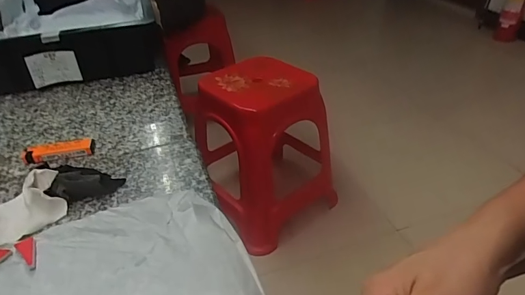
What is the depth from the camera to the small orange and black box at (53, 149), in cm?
47.3
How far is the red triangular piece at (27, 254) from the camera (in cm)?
34.3
